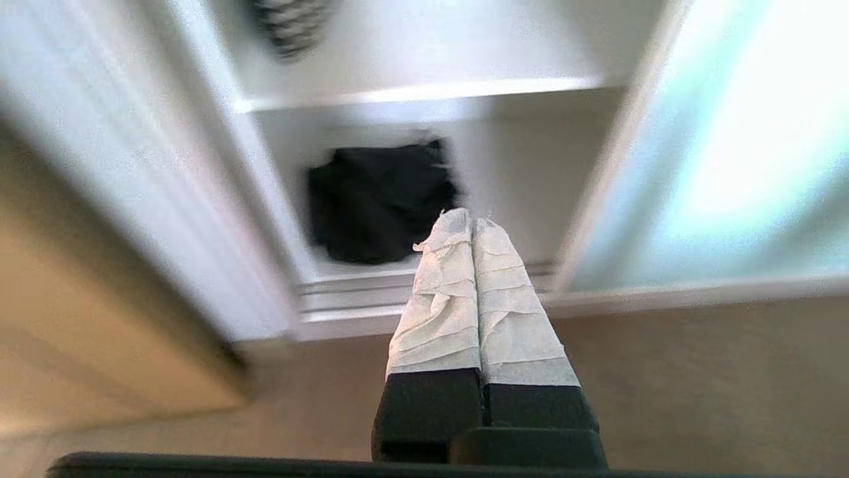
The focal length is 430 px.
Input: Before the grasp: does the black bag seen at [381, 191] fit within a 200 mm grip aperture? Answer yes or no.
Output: No.
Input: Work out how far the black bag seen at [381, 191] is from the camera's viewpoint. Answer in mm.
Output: 886
